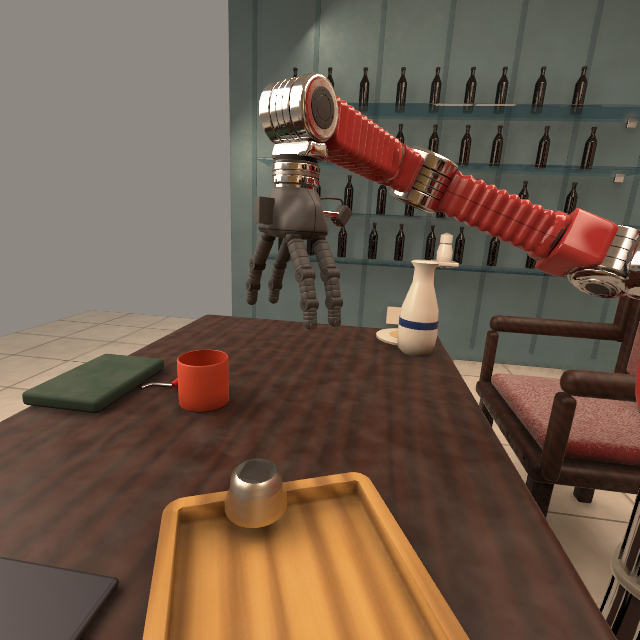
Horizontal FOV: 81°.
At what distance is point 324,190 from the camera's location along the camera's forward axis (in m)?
3.153

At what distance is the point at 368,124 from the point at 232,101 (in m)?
3.099

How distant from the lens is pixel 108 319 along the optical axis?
4.099 m

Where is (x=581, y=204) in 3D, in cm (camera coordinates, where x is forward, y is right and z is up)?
(291.0, 205.0, 90.5)

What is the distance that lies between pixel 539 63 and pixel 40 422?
360.6cm

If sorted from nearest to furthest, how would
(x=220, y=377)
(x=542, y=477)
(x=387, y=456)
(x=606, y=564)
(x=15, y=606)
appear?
1. (x=15, y=606)
2. (x=387, y=456)
3. (x=220, y=377)
4. (x=542, y=477)
5. (x=606, y=564)

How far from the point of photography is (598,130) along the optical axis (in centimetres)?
277.8

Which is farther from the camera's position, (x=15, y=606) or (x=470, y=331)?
(x=470, y=331)

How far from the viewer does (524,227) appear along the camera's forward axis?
0.643 meters

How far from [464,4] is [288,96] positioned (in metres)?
3.269

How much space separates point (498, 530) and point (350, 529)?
177mm

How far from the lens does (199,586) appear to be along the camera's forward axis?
0.351 m

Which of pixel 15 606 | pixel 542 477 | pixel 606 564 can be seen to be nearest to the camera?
pixel 15 606

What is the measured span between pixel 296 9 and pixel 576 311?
129.77 inches

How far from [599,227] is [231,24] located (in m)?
3.409

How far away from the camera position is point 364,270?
3.262 meters

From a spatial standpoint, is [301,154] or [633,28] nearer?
[301,154]

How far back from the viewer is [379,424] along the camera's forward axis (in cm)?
66.3

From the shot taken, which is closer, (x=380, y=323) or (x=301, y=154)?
(x=301, y=154)

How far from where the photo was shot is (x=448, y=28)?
275.1 centimetres

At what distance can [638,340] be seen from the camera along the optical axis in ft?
4.542

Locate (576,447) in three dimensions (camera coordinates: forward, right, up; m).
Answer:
(1.049, 0.725, -0.360)

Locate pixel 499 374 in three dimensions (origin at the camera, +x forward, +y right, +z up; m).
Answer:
(1.528, 0.739, -0.224)
